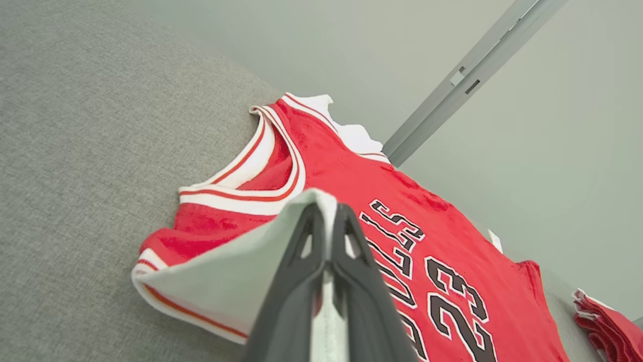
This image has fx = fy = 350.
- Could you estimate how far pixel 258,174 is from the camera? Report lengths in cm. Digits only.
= 27.4
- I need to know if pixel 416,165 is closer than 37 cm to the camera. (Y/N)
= N
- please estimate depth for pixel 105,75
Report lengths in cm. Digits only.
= 25.6
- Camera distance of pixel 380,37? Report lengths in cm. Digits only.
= 67.5
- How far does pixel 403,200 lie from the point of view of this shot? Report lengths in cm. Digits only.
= 39.6
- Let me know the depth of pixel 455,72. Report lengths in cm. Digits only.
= 70.4
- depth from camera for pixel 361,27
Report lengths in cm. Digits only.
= 66.8
